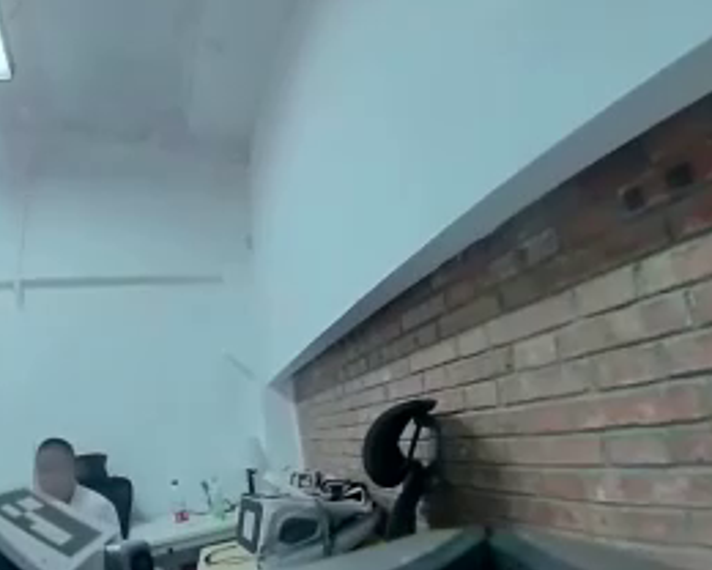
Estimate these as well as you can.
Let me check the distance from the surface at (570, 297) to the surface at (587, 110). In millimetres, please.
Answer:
about 281 mm
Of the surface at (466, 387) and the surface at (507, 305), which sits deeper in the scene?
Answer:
the surface at (466, 387)
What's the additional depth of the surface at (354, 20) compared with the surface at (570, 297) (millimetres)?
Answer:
about 546 mm
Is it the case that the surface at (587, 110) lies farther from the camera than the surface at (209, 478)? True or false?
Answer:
false
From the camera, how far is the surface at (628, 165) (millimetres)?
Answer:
about 466 mm
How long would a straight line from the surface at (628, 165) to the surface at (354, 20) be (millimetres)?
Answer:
about 926 mm
